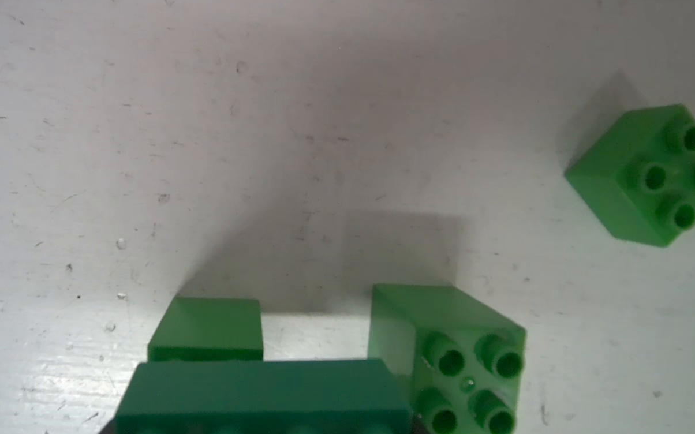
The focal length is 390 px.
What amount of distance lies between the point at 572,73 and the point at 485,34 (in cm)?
3.5

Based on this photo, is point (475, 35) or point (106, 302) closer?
point (106, 302)

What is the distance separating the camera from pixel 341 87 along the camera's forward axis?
0.453ft

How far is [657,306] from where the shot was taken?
0.596ft

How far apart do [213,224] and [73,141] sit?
0.054m

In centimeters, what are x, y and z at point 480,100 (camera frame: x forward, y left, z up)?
(15.3, -4.5, 3.9)

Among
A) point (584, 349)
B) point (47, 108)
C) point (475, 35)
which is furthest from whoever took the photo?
point (584, 349)

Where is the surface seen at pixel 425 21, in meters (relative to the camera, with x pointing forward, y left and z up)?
(0.143, -0.025, 0.063)

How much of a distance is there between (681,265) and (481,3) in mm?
123

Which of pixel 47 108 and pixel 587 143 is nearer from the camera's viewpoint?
pixel 47 108

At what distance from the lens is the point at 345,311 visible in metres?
0.149

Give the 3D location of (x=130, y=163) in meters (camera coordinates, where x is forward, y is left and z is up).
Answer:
(0.121, 0.074, 0.017)

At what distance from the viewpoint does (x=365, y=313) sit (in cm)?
15.1

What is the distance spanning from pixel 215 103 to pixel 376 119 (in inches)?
2.22

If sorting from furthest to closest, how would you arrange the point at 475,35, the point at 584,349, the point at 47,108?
the point at 584,349 → the point at 475,35 → the point at 47,108

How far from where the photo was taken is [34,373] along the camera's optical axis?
12.0 cm

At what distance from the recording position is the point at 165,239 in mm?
127

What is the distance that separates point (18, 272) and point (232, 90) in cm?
9.5

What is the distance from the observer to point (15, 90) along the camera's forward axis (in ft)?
0.353

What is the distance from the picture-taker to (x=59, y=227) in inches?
4.58

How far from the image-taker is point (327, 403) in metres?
0.085

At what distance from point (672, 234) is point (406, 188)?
0.284 ft

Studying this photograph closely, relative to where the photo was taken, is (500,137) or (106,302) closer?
(106,302)
